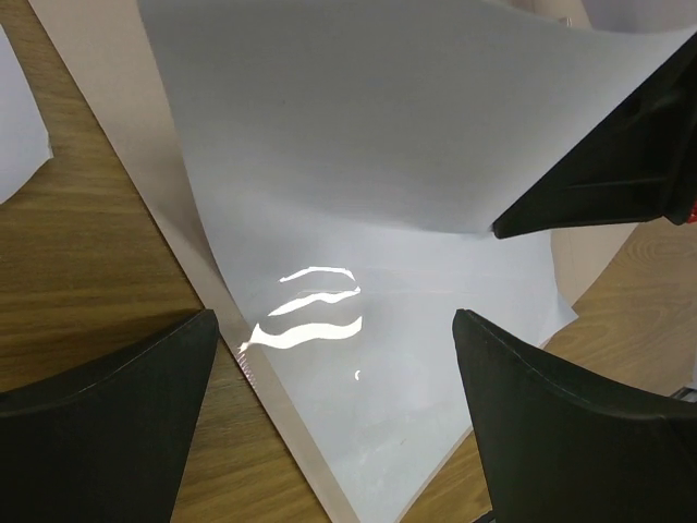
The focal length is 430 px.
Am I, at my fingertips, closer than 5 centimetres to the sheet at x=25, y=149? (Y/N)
N

